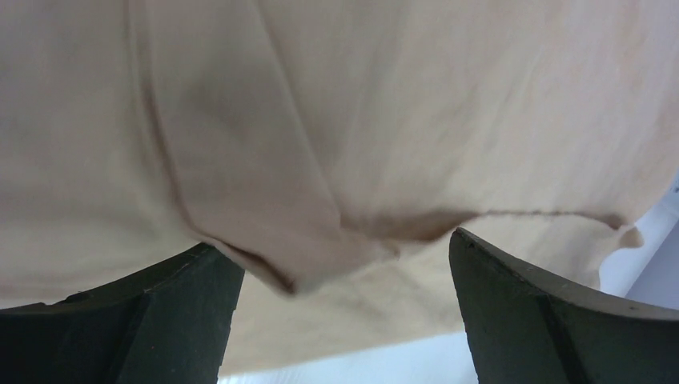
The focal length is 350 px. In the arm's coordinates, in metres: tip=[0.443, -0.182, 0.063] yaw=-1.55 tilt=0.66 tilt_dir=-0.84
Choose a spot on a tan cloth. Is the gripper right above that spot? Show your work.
Tan cloth: pixel (298, 131)
Spot straight below the gripper: (310, 204)
Error right in the picture ≈ -0.003 m
Error up in the picture ≈ 0.038 m
Picture right, in the arm's axes = (cos(yaw), sin(yaw)) = (cos(-1.55), sin(-1.55)) = (0.021, -1.000)
Picture up, in the arm's axes = (-sin(yaw), cos(yaw)) = (1.000, 0.021)
Move = error right × picture right + error up × picture up = -0.003 × (0.021, -1.000) + 0.038 × (1.000, 0.021) = (0.038, 0.004) m
New position = tip + move = (0.443, -0.182) + (0.038, 0.004) = (0.481, -0.178) m
Length of the move = √(0.038² + 0.004²) = 0.038 m
Lined up (within 0.02 m)? 0.038 ≥ 0.02, so no
